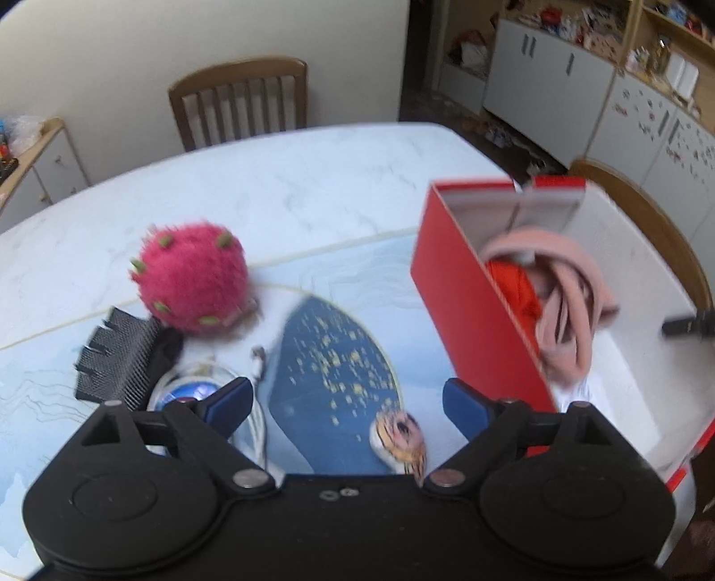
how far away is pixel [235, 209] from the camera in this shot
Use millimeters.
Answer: 355 millimeters
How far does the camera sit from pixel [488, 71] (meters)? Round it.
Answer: 1.78 meters
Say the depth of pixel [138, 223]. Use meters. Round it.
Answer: 0.34 meters
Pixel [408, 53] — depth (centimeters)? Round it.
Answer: 208 centimeters
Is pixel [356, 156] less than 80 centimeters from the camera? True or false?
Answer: true
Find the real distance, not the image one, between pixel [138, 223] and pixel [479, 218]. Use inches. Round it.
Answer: 15 inches
